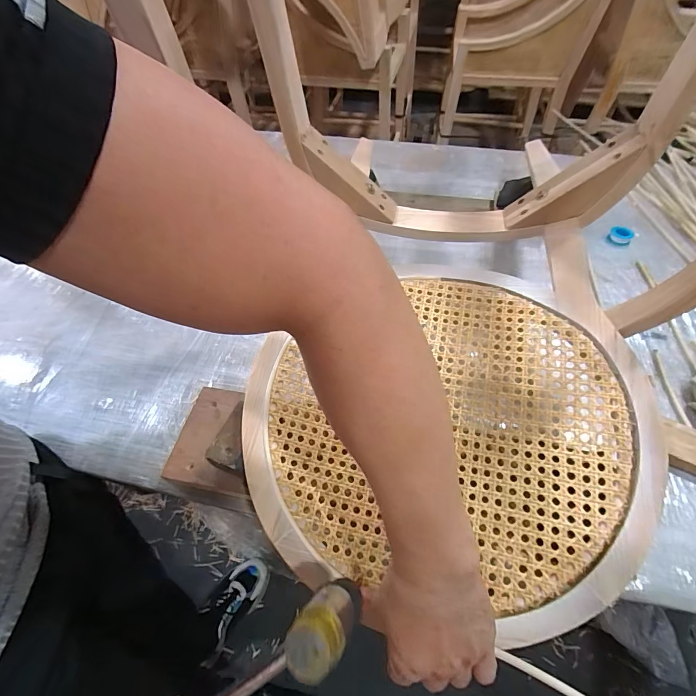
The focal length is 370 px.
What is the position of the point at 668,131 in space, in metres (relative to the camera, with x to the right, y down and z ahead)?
(0.375, -0.253, 0.438)

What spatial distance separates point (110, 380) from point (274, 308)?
1.687 ft

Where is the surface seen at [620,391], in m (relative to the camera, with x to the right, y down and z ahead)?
(0.298, 0.047, 0.408)

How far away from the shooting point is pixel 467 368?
0.465 metres

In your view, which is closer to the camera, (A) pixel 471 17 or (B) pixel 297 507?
(B) pixel 297 507

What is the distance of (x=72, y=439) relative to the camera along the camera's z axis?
52.3 centimetres

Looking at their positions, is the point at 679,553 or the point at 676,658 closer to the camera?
the point at 679,553

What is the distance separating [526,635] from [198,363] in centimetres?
53.2

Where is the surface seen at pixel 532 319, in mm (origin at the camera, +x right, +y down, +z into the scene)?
(238, -37, 482)

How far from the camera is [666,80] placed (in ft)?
1.395

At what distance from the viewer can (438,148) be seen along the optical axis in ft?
3.442

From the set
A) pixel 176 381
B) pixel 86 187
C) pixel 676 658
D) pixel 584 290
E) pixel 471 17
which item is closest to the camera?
pixel 86 187

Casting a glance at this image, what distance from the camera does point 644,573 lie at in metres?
0.417

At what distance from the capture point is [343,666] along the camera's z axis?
0.965 m

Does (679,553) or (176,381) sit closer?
(679,553)

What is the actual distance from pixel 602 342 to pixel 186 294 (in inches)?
18.21

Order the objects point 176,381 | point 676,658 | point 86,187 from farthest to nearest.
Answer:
point 676,658 > point 176,381 > point 86,187

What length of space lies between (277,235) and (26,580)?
1.563 ft

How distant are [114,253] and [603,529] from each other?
458 mm

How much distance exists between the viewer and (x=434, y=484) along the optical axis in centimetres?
23.8

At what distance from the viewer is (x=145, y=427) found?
20.79 inches

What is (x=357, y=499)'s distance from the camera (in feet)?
1.359

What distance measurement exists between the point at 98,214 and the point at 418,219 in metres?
0.540
